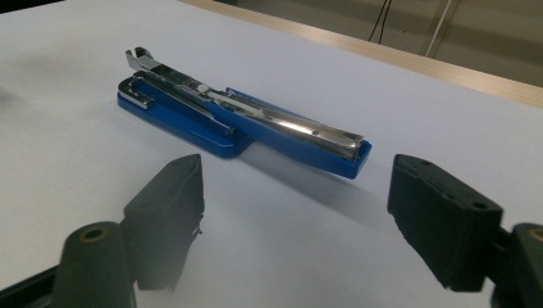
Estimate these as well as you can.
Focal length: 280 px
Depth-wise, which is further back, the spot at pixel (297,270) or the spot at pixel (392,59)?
the spot at pixel (392,59)
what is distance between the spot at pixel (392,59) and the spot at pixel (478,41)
110 cm
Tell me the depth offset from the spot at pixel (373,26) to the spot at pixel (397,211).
-121 cm
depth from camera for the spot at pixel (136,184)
18 cm
